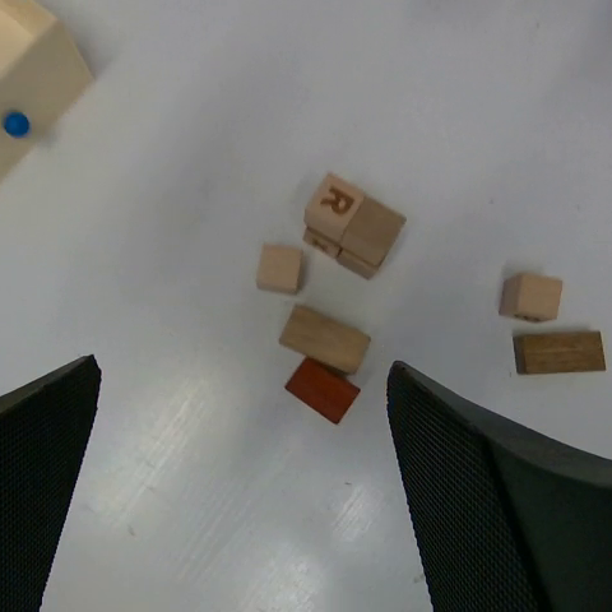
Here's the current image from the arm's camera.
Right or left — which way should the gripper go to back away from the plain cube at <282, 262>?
left

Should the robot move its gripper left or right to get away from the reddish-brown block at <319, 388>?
left

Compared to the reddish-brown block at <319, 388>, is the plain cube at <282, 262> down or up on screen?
up

